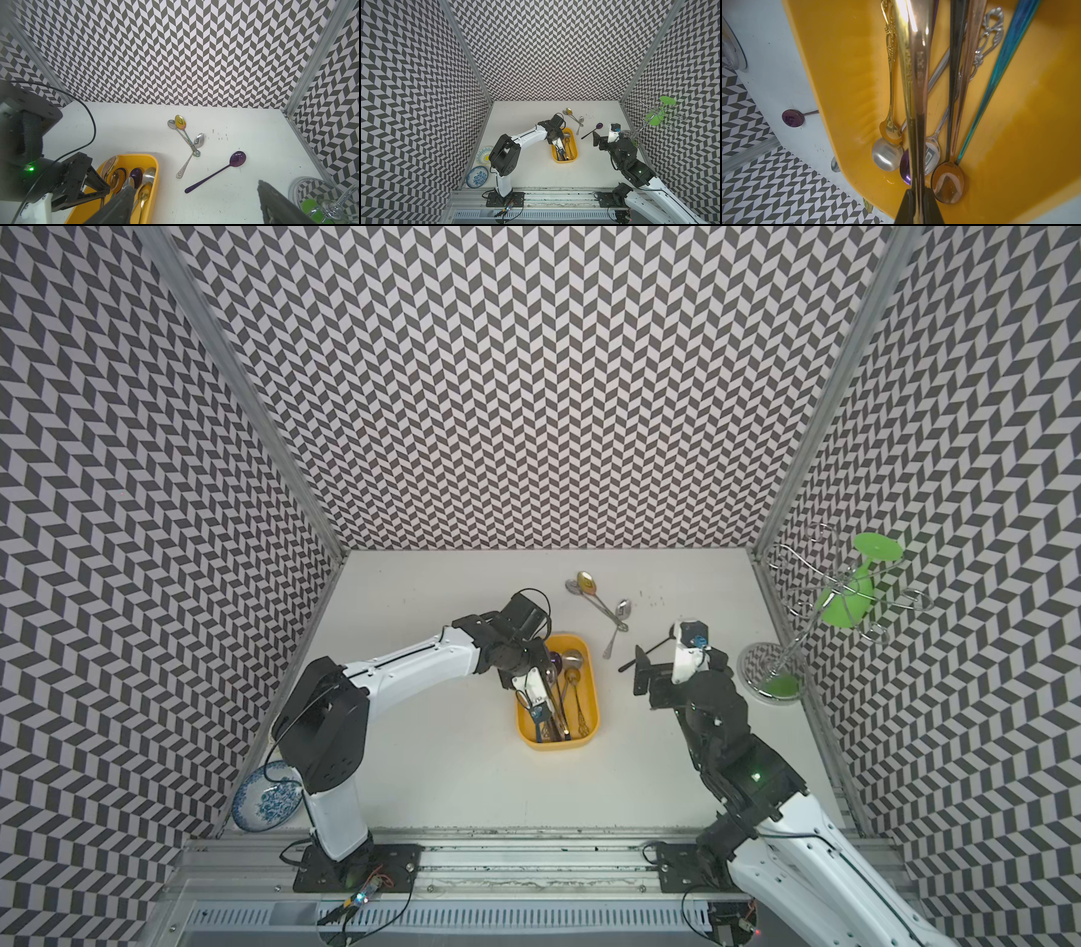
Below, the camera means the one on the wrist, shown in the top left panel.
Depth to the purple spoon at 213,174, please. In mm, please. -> 374 millimetres.
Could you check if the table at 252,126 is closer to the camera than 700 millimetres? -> Yep.
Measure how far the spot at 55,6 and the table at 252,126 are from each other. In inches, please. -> Looks like 34.3 inches.
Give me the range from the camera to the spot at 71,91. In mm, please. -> About 694 millimetres.
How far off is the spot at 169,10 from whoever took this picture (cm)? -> The spot at 169,10 sits about 42.4 centimetres away.
